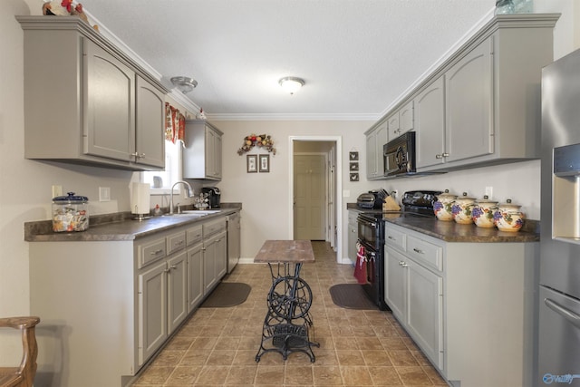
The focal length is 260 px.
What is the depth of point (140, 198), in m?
2.355
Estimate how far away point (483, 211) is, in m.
1.847
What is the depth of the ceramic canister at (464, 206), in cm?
206.0
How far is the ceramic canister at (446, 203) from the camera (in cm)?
229.5
